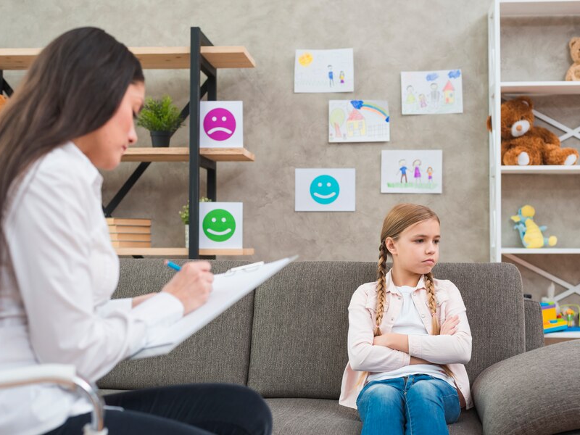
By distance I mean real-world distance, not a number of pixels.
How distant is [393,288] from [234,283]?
92 cm

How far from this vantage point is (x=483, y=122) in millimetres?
3358

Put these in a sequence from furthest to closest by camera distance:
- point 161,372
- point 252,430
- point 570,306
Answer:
point 570,306, point 161,372, point 252,430

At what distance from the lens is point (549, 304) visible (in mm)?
3167

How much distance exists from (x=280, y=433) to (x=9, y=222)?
100 cm

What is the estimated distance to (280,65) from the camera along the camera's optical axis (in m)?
3.51

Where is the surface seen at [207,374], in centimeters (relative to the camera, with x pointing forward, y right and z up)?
(204, -25, -49)

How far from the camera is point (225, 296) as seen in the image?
42.3 inches

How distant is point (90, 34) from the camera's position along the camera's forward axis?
1015 millimetres

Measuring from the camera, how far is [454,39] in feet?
11.1

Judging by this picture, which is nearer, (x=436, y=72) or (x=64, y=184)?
(x=64, y=184)

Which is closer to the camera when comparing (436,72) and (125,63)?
(125,63)

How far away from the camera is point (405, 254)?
1.98m

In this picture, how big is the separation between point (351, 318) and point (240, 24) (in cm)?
215

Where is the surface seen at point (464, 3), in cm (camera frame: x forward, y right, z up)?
(340, 90, 110)

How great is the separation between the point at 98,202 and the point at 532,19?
300cm

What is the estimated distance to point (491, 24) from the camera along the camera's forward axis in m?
3.29

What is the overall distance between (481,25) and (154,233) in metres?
2.03

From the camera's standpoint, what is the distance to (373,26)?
11.3 ft

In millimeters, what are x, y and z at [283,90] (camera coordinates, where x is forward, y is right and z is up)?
(3497, -36, 675)

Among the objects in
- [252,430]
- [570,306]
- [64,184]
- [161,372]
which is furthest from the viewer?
[570,306]

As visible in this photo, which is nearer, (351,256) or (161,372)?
(161,372)

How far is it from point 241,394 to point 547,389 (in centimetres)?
78
